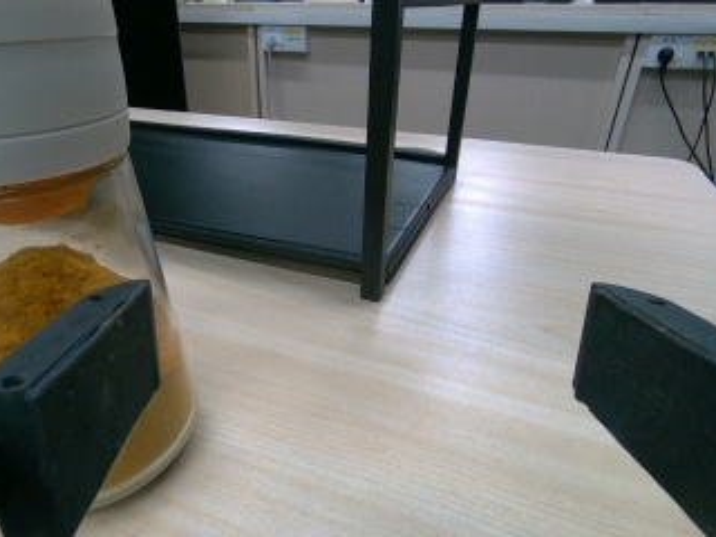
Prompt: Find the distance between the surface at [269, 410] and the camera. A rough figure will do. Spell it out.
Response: Twenty-two centimetres.

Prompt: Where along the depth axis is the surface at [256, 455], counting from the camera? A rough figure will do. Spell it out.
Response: Twenty centimetres.

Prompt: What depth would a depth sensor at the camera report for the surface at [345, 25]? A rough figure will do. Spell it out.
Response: One hundred fifty centimetres.

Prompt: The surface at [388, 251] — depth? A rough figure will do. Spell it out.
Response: Thirty-three centimetres.

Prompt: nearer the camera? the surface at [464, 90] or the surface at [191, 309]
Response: The surface at [191, 309].

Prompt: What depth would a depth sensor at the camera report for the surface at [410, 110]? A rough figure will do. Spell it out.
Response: One hundred fifty-eight centimetres.

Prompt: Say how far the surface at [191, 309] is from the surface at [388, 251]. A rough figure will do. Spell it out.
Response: Thirteen centimetres.

